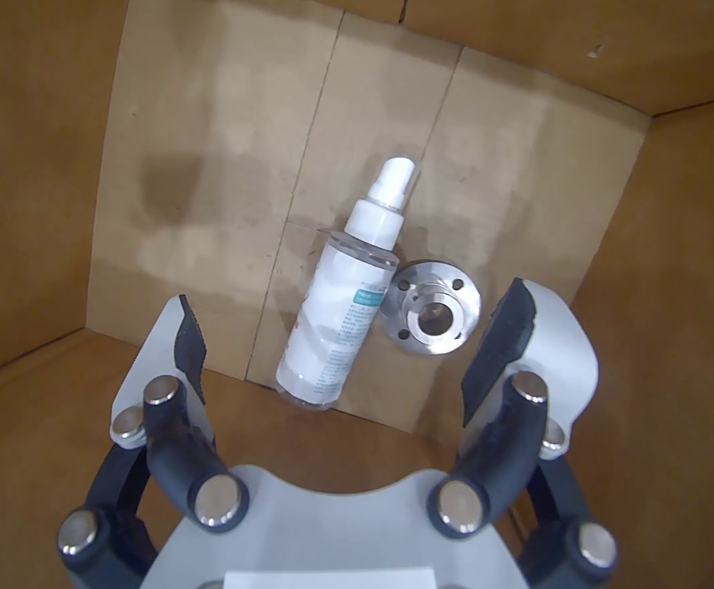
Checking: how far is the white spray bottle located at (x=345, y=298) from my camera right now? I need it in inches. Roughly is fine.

6 inches

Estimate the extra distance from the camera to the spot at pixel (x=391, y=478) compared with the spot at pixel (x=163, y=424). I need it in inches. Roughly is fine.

4 inches

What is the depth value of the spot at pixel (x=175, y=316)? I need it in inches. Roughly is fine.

4 inches

